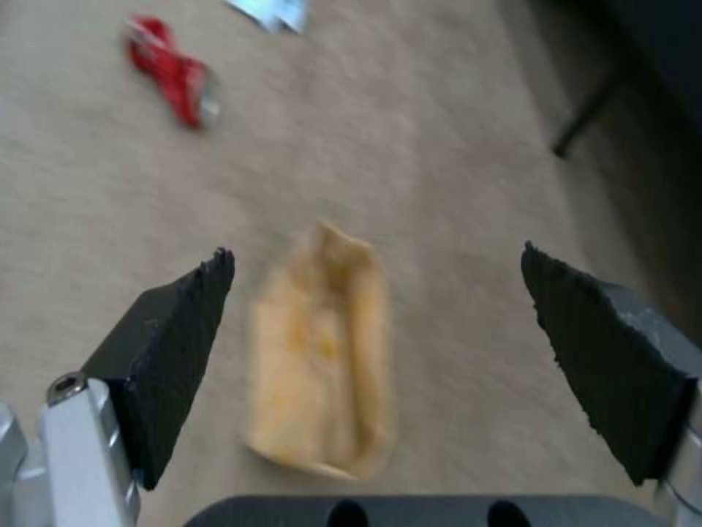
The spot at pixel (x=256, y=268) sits 15.1 in from the camera.
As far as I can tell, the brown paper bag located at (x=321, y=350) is 13.1 in from the camera.
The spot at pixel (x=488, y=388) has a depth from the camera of 16.5 in.
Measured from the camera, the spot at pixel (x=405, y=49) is 28.2 in away.
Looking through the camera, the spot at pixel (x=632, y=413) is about 3.2 in away.
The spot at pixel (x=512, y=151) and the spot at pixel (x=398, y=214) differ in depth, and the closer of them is the spot at pixel (x=398, y=214).
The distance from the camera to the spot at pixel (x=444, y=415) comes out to 15.1 in.
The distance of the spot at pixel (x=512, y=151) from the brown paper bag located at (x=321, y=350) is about 21.0 in.
